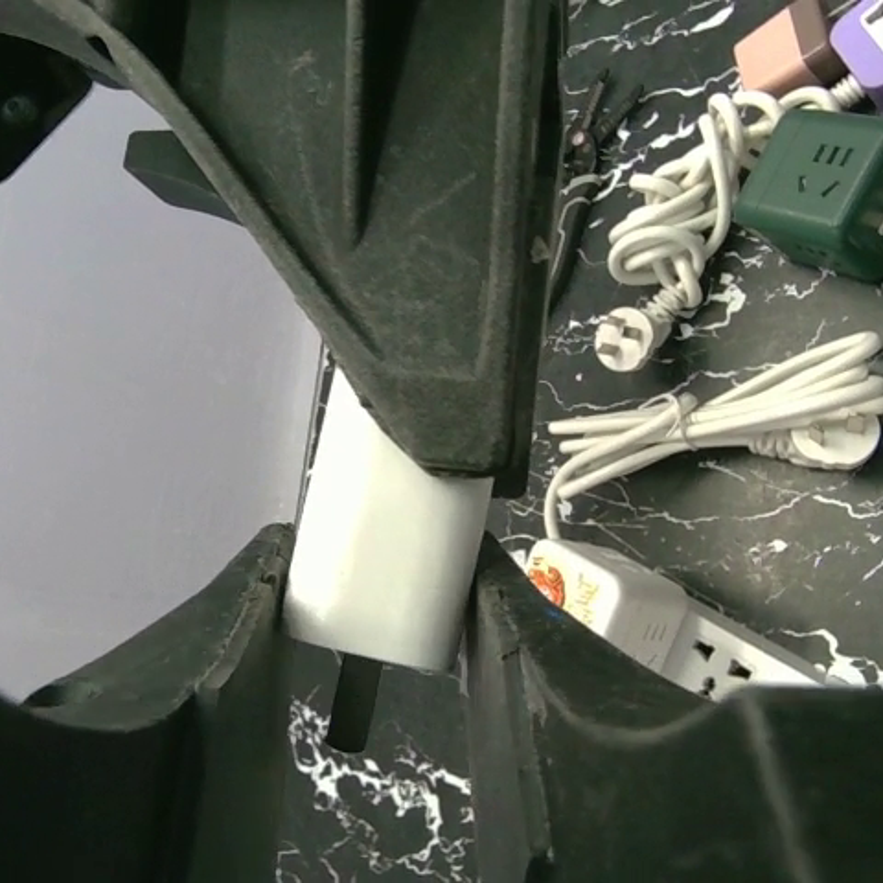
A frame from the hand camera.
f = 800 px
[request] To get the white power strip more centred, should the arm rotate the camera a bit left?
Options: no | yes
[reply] no
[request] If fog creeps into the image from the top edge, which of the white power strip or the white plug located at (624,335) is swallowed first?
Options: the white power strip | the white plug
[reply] the white plug
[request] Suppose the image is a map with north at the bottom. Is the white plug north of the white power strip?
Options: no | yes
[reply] no
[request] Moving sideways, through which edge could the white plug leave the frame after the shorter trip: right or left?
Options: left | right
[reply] right
